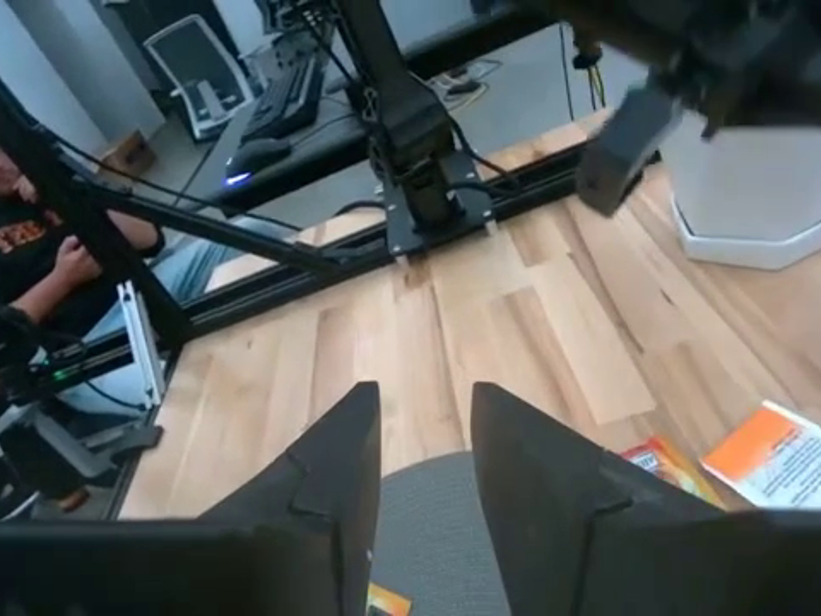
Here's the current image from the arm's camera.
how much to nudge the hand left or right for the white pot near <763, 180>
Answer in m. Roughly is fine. 0.26 m right.
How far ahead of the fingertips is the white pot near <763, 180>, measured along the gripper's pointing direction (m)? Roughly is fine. ~0.29 m.
